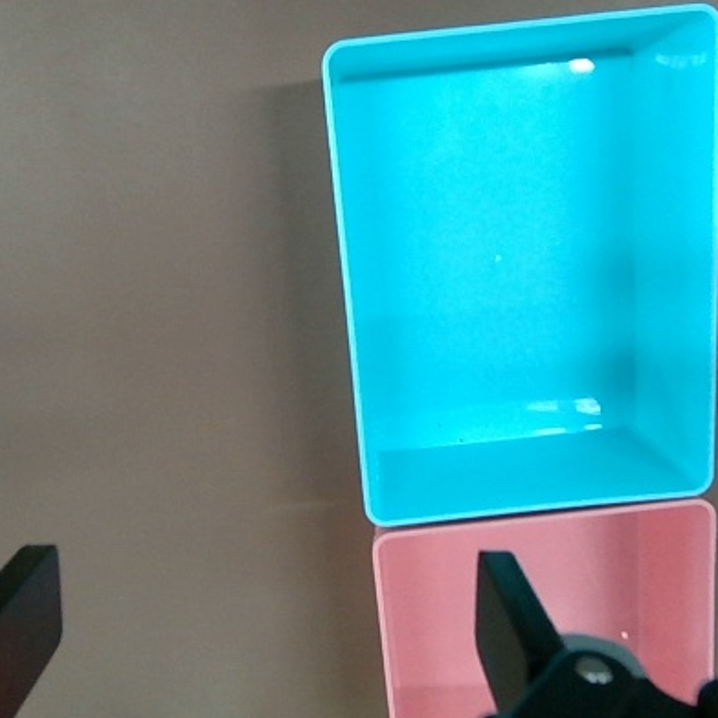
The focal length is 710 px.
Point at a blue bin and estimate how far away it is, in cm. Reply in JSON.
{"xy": [527, 186], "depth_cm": 53.7}
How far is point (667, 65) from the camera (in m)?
0.473
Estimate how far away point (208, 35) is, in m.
0.513
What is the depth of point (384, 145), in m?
0.529
